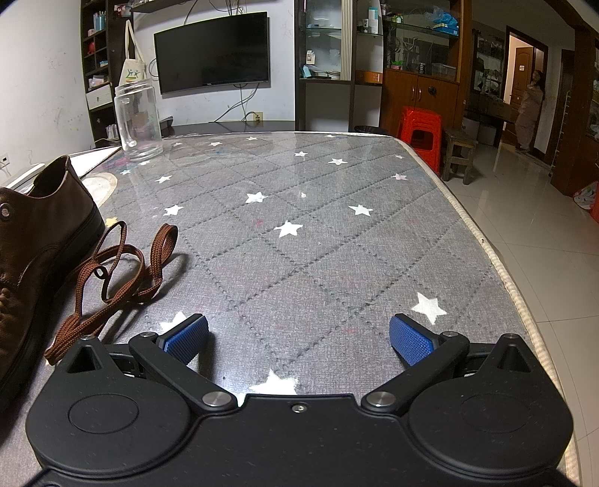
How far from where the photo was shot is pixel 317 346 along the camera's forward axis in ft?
0.464

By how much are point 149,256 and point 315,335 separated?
0.488ft

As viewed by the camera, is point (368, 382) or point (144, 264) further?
point (144, 264)

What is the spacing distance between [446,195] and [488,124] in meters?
4.049

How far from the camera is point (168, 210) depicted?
261 millimetres

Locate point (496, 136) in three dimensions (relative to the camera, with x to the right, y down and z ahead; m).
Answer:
(2.844, -1.626, 3.083)

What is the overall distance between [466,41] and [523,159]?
7.860 feet

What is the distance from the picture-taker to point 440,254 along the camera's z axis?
0.676ft

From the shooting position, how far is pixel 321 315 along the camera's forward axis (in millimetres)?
159

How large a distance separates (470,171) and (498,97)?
2.337 meters

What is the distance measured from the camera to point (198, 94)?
205.1cm

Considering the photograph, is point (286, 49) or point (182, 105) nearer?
point (286, 49)

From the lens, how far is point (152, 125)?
1.308 feet

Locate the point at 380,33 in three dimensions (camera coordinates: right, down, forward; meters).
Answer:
(0.572, -1.535, 1.498)

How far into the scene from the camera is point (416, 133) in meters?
1.834

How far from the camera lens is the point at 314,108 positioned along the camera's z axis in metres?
1.898

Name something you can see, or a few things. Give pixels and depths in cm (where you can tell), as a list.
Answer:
- grey star-patterned table cover [318,232]: 22.7 cm
- brown flat shoelace [120,270]: 18.8 cm
- brown leather shoe [34,240]

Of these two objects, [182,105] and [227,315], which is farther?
[182,105]
